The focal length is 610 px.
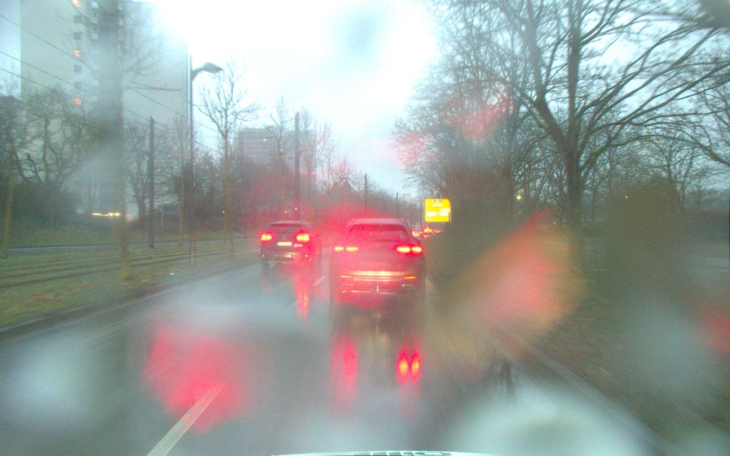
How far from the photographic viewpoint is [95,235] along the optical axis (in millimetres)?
54650

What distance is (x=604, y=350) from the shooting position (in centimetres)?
684

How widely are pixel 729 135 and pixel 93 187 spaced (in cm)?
6490

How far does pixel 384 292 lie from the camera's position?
10.8m

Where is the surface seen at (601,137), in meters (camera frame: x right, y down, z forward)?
(6.80, -2.44, 18.10)

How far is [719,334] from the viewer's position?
768 cm

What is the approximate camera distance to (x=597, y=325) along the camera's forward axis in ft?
27.5

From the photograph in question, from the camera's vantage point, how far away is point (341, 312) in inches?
424

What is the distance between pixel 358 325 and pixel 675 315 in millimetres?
5087

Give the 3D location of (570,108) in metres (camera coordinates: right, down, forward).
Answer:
(5.57, -3.08, 17.12)

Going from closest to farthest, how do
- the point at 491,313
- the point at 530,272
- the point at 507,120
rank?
1. the point at 491,313
2. the point at 530,272
3. the point at 507,120

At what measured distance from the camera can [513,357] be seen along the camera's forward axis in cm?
735

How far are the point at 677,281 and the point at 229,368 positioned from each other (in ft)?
37.5

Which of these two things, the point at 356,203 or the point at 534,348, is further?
the point at 356,203

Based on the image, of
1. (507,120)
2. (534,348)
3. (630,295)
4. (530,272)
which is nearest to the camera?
(534,348)

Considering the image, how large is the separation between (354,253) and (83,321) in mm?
4509

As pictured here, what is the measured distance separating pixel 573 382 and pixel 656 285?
9.03 m

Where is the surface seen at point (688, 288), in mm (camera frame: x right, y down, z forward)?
(6628, 1280, 12804)

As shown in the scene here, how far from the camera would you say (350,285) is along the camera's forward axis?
10.8 metres

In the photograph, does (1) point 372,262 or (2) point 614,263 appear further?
(2) point 614,263

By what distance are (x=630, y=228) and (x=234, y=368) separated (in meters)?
62.4

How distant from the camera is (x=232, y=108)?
2495 centimetres

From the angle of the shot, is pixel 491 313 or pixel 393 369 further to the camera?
pixel 393 369
